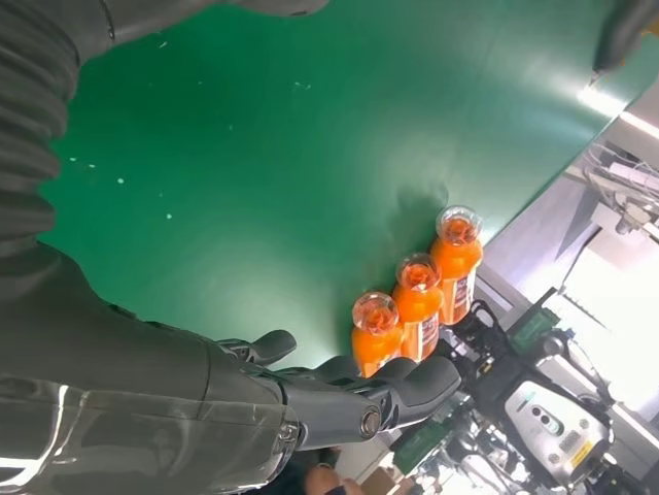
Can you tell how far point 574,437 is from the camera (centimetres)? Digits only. 117.0
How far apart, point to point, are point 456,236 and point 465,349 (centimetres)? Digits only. 106.4
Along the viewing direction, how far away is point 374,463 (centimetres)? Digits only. 150.3
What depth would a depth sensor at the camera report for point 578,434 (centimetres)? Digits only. 117.0
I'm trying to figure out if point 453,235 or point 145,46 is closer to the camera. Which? point 145,46
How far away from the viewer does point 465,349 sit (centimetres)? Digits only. 141.5
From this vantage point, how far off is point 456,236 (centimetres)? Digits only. 45.7
